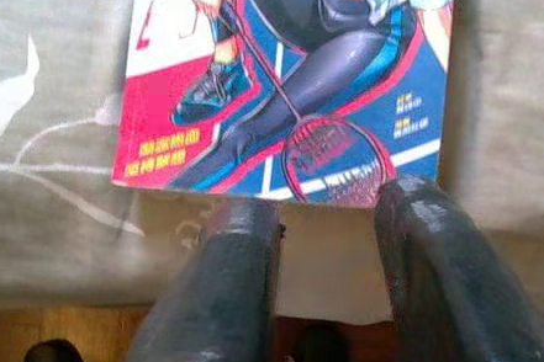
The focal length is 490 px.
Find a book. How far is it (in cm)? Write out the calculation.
Position in the image: (285, 79)
Edge pixels: (127, 57), (446, 85)
Span in the image = √((446 − 127)² + (85 − 57)²) = 320 px
True span ≈ 14.3 cm
Depth = focal length × true span / span in the image = 490 × 14.3 / 320 = 21.9 cm
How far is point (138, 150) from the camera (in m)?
0.219
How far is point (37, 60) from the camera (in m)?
0.230
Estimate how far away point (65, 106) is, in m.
0.228
